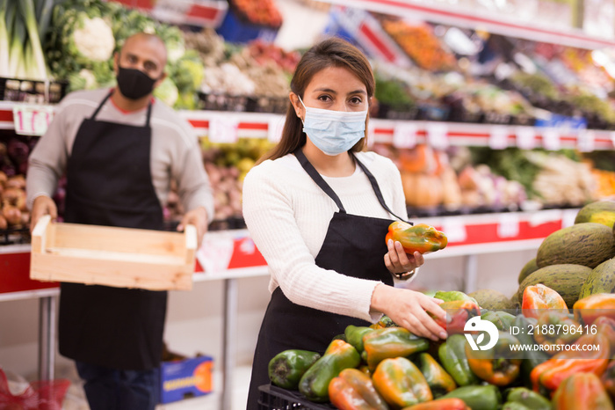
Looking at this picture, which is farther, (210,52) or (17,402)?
(210,52)

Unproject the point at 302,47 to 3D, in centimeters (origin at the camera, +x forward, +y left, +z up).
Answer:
(488, 4, 127)

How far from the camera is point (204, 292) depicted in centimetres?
434

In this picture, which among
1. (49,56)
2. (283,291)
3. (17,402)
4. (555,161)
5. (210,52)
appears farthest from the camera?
(555,161)

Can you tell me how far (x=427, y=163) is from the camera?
4.71 m

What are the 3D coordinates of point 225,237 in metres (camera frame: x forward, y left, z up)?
(3.37, 0.46, -0.18)

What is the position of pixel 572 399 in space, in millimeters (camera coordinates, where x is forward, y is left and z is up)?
(991, -436, -320)

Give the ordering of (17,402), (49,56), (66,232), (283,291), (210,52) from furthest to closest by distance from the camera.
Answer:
1. (210,52)
2. (49,56)
3. (66,232)
4. (283,291)
5. (17,402)

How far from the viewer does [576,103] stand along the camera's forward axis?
19.0 feet

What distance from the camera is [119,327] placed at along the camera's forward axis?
9.02 ft

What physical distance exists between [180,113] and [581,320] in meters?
2.45

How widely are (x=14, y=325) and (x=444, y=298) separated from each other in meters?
3.03

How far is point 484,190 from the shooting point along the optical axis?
4945mm

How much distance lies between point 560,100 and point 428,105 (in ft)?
5.72

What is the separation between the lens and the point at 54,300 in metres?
3.05

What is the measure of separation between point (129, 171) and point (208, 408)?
1675 mm

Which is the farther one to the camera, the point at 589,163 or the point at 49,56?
the point at 589,163

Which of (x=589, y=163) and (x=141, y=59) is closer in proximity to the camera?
(x=141, y=59)

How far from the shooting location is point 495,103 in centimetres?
503

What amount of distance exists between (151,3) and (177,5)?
0.66 feet

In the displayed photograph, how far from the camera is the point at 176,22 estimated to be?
14.0 ft

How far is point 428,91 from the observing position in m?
4.85

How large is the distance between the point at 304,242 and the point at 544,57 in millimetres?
5644
